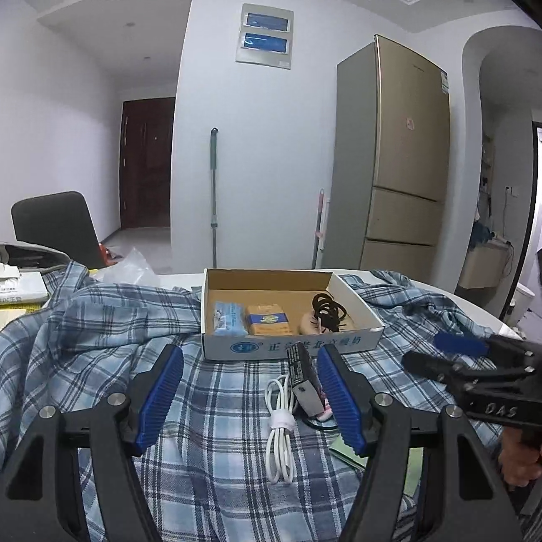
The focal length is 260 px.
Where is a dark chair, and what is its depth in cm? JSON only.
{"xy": [59, 227], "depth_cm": 72.0}
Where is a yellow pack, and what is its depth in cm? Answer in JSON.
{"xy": [267, 319], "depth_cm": 34.6}
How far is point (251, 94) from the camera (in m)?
1.165
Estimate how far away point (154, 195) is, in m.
3.660
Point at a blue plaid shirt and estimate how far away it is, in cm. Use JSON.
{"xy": [92, 334], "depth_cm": 26.4}
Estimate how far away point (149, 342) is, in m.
0.290
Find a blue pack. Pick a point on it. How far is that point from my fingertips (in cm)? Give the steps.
Where the fingertips would meet: at (249, 348), depth ≈ 13.1 cm
Blue pack: at (228, 317), depth ≈ 32.2 cm
Ahead = object depth - fingertip depth = 32.2 - 13.1 = 19.1 cm
Right of the fingertips ≈ -2.7 cm
Down from the fingertips ≈ 1.1 cm
Total distance = √(ahead² + right² + down²) = √(19.1² + (-2.7)² + 1.1²) = 19.3 cm
